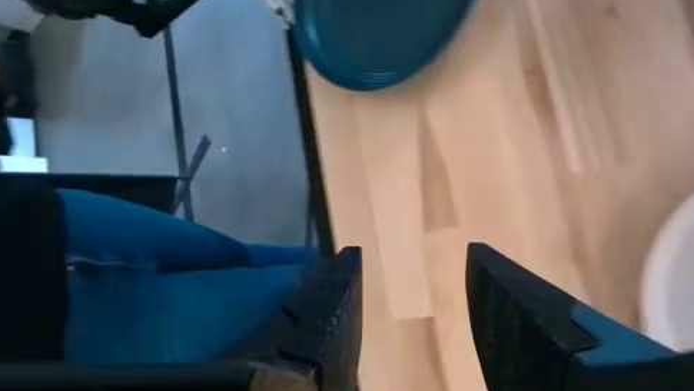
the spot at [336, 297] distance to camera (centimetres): 7.7
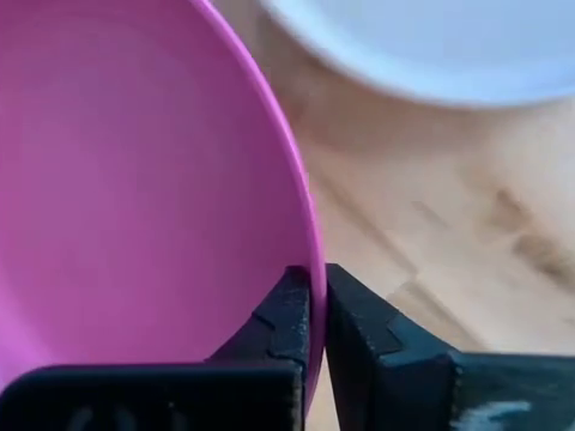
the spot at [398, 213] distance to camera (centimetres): 15.5
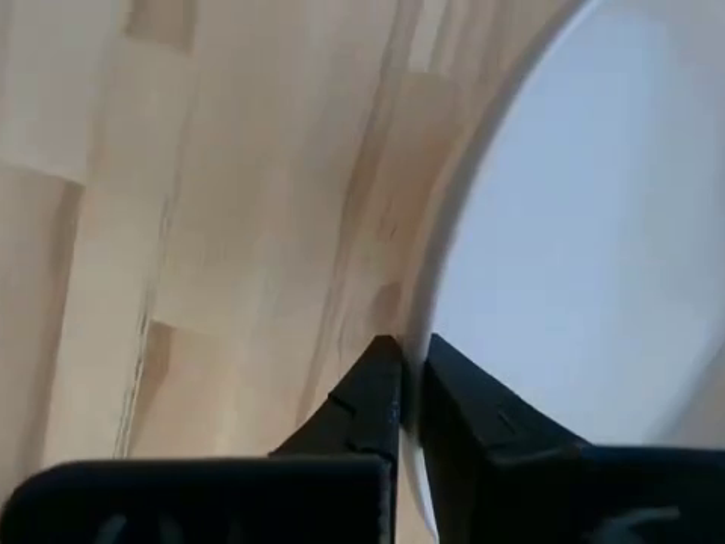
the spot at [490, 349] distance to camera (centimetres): 12.7
